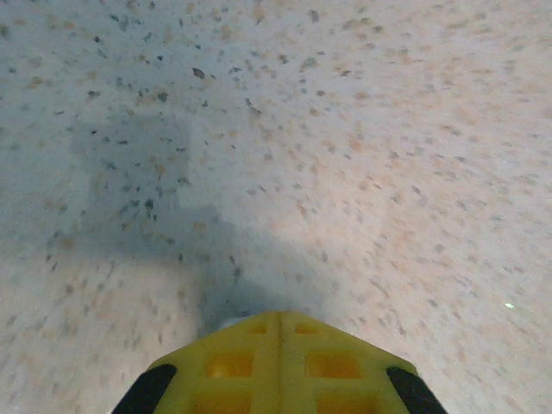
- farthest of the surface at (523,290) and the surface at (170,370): the surface at (523,290)
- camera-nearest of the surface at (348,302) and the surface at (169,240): the surface at (169,240)
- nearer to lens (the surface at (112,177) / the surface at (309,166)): the surface at (112,177)
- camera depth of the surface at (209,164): 107 millimeters
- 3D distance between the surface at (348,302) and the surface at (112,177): 97 millimeters
